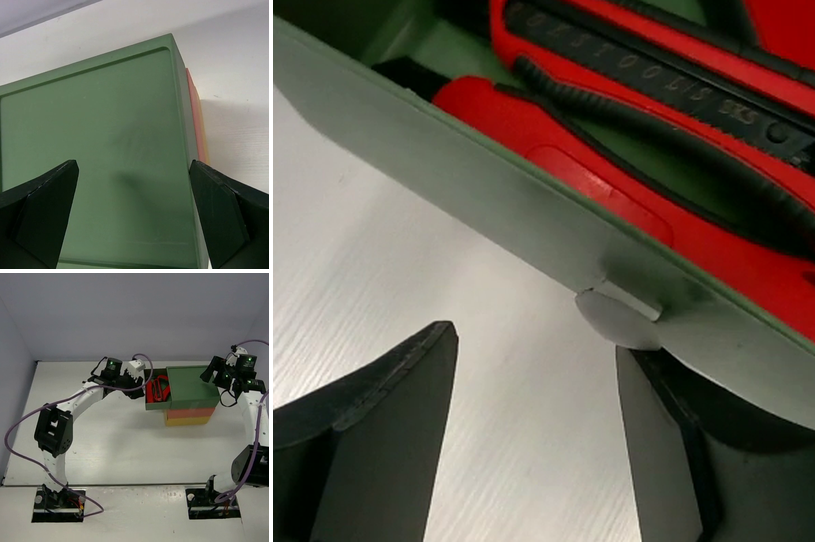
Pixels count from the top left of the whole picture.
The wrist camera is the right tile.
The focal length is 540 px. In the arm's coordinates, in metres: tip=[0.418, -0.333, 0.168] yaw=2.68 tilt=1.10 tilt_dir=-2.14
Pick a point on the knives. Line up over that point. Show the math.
Knives: at (726, 89)
Spot straight below the gripper: (490, 357)
Offset right in the picture ≈ 0.037 m
Offset up in the picture ≈ 0.056 m
Picture right, in the arm's axes = (cos(yaw), sin(yaw)) = (cos(2.68), sin(2.68)) = (-0.895, 0.445)
Picture up, in the arm's axes = (-sin(yaw), cos(yaw)) = (-0.445, -0.895)
Move = offset right · picture right + offset up · picture up = 0.037 · (-0.895, 0.445) + 0.056 · (-0.445, -0.895) = (-0.058, -0.034) m
Goal = tip + move = (0.418, -0.333) + (-0.058, -0.034) = (0.360, -0.367) m
Length of the move = √((-0.058)² + (-0.034)²) = 0.067 m
Lined up already (within 0.02 m)? 0.067 ≥ 0.02, so no
